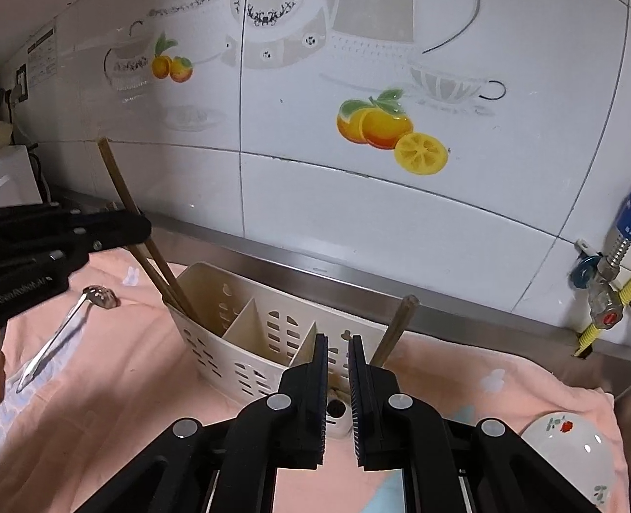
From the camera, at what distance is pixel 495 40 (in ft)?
0.51

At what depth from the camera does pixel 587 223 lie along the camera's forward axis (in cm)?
19.9

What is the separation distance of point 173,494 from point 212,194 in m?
0.33

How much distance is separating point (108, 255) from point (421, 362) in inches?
20.55

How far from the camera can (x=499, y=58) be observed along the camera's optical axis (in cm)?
16.1

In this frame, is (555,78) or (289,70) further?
(289,70)

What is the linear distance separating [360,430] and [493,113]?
238 mm

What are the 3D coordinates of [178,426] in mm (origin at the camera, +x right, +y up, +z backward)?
(-37, -44, -64)

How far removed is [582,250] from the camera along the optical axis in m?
0.21

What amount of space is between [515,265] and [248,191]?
0.29 m

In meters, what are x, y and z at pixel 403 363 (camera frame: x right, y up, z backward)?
(0.107, -0.132, -0.345)

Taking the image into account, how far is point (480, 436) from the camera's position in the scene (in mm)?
57

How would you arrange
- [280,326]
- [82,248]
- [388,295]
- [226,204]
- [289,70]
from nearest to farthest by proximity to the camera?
[82,248] < [289,70] < [280,326] < [388,295] < [226,204]

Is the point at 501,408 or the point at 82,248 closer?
the point at 82,248

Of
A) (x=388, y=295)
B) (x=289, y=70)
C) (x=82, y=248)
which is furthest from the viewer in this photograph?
(x=388, y=295)

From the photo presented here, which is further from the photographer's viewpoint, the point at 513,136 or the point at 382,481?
the point at 382,481

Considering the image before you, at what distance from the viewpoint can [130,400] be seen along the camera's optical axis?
28.6 centimetres

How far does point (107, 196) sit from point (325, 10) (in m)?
0.44

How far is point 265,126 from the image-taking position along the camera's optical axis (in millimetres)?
268

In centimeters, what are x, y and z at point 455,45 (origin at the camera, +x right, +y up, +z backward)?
(10.2, 16.3, -17.0)

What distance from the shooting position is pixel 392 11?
6.69 inches

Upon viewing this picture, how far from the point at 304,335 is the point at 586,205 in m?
0.30

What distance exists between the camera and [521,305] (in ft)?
0.92
